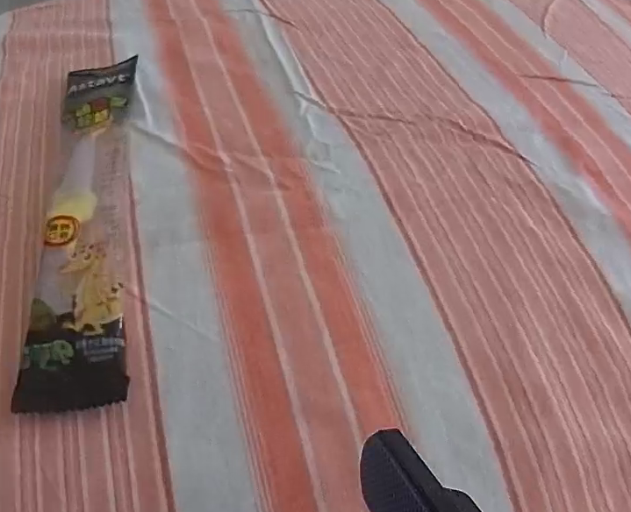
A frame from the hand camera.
more distant: the spot at (402, 82) or the spot at (417, 436): The spot at (402, 82).
camera-to-spot at (231, 196) distance: 24.1cm.
the spot at (595, 208) depth value: 24.6cm.
far object the spot at (119, 474) vs the spot at (380, 150): The spot at (380, 150).
d(the spot at (402, 82), the spot at (174, 96)): 13.1cm.
lens-to-spot at (174, 96) distance: 28.8cm.
